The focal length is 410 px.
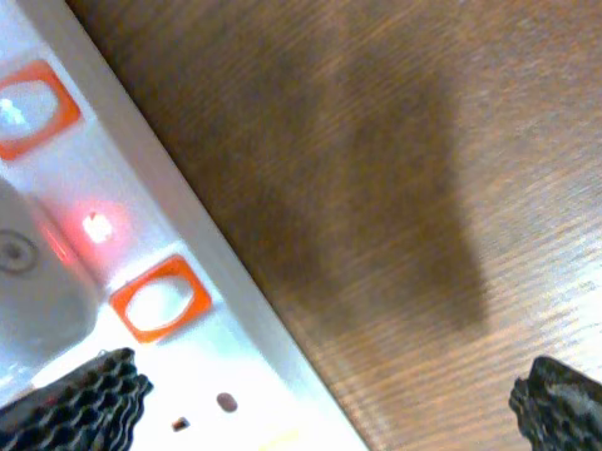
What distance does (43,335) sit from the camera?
84 mm

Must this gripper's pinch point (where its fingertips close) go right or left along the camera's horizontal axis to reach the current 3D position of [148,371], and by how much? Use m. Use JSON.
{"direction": "left", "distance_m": 0.047}

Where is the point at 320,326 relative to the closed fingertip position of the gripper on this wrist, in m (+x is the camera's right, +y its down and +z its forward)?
(-0.002, -0.004, 0.027)

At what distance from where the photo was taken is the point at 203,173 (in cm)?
12.0

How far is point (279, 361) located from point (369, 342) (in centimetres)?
2.8

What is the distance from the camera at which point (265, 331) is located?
110 mm

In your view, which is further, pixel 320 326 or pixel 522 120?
pixel 320 326

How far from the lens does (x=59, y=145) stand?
9.7cm

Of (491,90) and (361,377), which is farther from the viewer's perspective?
(361,377)

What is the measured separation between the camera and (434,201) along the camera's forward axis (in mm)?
105

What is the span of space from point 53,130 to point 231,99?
0.043 metres

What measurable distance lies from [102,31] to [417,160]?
95 mm

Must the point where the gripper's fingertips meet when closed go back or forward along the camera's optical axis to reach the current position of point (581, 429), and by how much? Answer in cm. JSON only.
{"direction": "back", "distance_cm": 2.4}

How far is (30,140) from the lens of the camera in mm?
98

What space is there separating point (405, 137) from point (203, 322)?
0.228 feet

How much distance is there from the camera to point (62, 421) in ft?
0.241

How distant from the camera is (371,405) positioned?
0.124 m

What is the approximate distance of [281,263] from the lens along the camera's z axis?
12.1 cm

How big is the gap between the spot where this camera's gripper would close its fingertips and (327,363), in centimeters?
3.1

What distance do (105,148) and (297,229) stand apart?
52 mm

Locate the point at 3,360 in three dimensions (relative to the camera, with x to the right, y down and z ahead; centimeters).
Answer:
(-5.4, 2.5, 7.9)

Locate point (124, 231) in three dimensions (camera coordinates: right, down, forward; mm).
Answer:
(-41, 1, 100)

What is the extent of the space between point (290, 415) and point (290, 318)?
2.8 centimetres

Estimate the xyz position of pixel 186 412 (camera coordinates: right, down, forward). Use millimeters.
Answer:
(-30, 50, 110)

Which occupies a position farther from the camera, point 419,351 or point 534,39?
point 419,351
